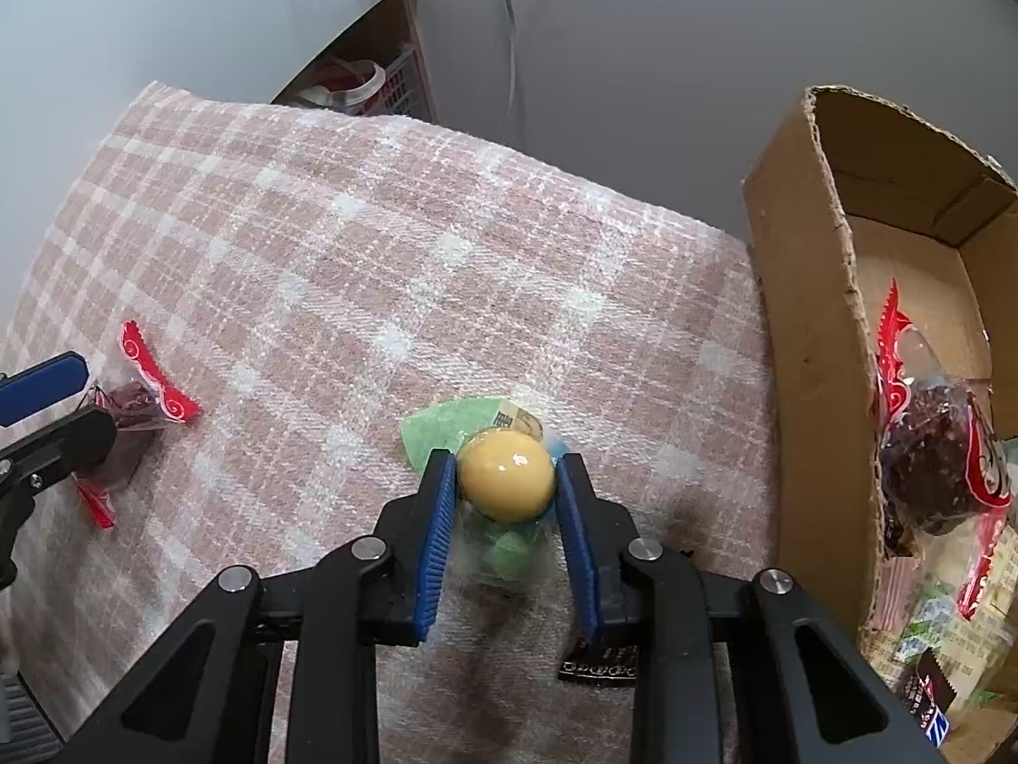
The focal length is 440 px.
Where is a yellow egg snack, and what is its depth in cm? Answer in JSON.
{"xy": [505, 477], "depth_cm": 11.1}
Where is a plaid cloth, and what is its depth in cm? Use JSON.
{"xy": [369, 258], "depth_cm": 15.0}
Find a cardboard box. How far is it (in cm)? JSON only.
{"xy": [814, 301], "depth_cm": 9.5}
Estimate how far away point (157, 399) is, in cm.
13.3
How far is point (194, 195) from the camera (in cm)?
16.7
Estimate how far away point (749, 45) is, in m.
0.34
